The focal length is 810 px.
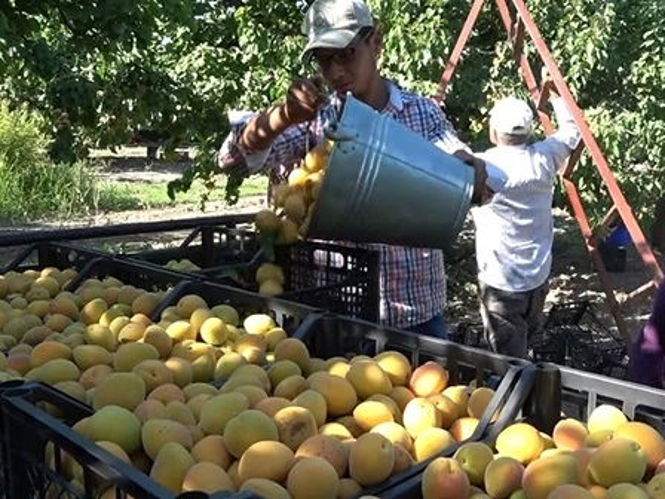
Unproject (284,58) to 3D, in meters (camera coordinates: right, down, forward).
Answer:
(-0.31, -1.25, 5.33)

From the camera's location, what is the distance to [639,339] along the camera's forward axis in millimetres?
1739

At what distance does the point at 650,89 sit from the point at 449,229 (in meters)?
4.35

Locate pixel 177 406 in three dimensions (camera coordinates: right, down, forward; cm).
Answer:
(-25, 25, 134)

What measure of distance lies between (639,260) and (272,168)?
6.36 meters

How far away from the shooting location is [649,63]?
5.65 metres

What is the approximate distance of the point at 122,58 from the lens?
5601 mm

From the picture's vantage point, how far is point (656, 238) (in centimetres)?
793

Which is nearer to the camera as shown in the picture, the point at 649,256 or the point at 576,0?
the point at 649,256

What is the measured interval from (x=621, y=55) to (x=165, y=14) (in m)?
3.25

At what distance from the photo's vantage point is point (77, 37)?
447 centimetres

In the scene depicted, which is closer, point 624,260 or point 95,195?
point 624,260

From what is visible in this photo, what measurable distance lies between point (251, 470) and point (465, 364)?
18.3 inches

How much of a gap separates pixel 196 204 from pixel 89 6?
790 centimetres

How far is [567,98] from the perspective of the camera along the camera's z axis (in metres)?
4.12

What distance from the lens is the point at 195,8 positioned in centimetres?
541

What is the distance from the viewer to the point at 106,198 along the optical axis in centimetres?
1250

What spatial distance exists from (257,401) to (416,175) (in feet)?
2.26

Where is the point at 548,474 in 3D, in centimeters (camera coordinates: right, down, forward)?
(28, 29, 104)

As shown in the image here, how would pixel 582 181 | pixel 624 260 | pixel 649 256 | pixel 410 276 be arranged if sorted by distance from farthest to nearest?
pixel 624 260 > pixel 582 181 > pixel 649 256 > pixel 410 276

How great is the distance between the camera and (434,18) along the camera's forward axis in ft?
17.8

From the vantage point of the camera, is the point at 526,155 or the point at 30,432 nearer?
the point at 30,432

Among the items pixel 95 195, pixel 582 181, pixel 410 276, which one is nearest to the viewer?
pixel 410 276
